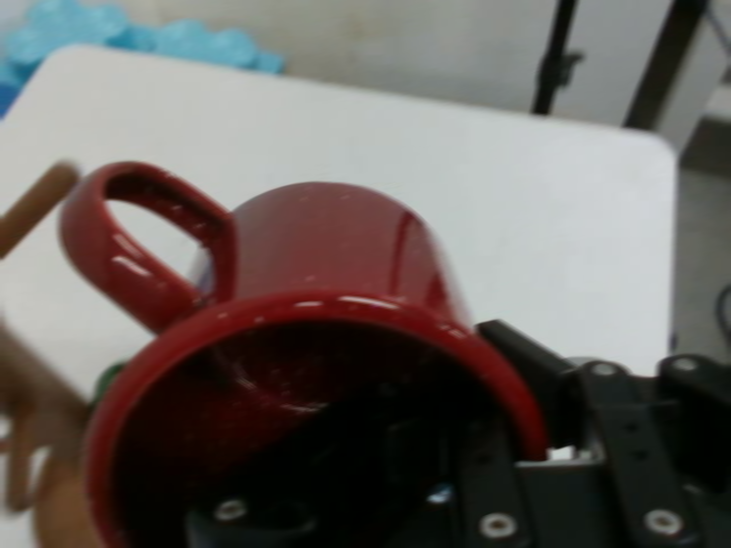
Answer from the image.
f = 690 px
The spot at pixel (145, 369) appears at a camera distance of 125 mm.
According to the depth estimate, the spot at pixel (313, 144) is 622 mm from the camera.
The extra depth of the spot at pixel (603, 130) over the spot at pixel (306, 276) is 489 mm.
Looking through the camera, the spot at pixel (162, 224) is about 575 mm away.
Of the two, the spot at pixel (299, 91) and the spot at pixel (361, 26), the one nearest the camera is the spot at pixel (299, 91).
